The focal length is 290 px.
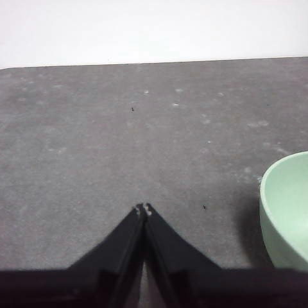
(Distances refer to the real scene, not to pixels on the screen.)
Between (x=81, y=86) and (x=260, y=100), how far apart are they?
1.196 ft

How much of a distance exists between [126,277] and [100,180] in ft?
0.88

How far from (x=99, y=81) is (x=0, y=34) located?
0.878ft

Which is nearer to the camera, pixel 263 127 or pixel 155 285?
pixel 155 285

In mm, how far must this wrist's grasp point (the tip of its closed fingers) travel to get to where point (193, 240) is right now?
154

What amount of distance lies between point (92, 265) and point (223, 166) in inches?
12.15

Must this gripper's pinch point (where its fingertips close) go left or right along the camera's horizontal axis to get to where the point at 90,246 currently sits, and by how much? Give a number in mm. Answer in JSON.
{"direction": "left", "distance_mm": 53}

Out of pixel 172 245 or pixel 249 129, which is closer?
pixel 172 245

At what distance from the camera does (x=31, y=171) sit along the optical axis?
1.187ft

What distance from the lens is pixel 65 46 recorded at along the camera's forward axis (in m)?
0.71

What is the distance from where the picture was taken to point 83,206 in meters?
0.31

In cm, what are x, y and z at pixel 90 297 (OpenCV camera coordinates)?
(-1.1, 2.6, 5.2)

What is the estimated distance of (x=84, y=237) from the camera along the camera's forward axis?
273 millimetres

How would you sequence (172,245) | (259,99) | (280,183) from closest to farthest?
1. (172,245)
2. (280,183)
3. (259,99)

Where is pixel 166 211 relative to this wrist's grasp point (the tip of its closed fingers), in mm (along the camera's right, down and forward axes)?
(17, 33, 170)

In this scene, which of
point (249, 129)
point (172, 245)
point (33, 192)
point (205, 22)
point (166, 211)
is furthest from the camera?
point (205, 22)

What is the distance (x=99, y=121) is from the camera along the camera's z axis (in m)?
0.48

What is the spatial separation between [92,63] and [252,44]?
0.41 m

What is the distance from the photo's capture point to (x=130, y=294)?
3.73 inches

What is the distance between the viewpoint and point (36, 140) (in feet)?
1.41

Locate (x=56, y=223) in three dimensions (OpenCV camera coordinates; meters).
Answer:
(-0.098, 0.070, 0.288)

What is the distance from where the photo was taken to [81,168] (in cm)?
36.7

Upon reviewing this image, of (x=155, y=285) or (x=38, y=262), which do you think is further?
(x=38, y=262)

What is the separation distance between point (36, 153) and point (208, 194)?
0.780 feet

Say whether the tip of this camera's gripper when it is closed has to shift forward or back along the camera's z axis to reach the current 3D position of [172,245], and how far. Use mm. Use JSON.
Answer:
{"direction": "back", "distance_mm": 41}

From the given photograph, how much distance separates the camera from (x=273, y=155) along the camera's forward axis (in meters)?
0.39

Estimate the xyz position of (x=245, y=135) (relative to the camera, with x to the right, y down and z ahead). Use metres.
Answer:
(0.135, -0.028, 0.437)
